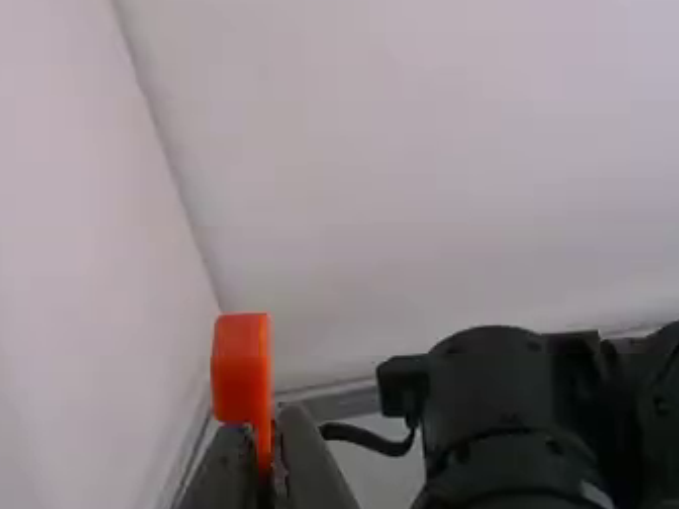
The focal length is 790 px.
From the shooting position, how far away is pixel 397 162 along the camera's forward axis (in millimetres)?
938

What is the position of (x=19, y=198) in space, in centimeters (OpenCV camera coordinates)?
(-25.9, -4.4, 61.5)

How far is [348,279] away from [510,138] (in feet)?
0.859

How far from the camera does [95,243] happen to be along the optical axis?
2.396 ft

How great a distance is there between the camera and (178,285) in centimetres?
91.5

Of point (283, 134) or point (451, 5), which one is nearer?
point (451, 5)

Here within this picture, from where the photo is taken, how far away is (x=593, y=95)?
887 mm

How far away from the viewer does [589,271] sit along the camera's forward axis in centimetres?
97.1

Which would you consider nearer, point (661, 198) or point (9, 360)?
point (9, 360)

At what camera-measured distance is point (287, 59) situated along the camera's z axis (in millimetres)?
900

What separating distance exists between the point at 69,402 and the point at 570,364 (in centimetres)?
45.8

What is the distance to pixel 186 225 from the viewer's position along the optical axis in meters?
0.979

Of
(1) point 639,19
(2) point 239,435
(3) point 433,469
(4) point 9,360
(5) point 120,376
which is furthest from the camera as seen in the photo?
(1) point 639,19

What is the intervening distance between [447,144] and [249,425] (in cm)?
85.8

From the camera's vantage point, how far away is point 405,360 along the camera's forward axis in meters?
0.308

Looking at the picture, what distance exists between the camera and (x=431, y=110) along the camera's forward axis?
0.910m

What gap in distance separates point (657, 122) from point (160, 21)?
0.573 m

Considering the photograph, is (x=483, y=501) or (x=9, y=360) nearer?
(x=483, y=501)

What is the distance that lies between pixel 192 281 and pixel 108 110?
0.248 m

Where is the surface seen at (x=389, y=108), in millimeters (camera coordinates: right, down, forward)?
(56, -171, 913)

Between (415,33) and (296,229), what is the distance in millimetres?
279

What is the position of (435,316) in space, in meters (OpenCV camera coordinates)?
(0.116, 0.074, 1.011)

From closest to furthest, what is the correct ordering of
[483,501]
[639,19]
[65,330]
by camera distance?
[483,501] → [65,330] → [639,19]
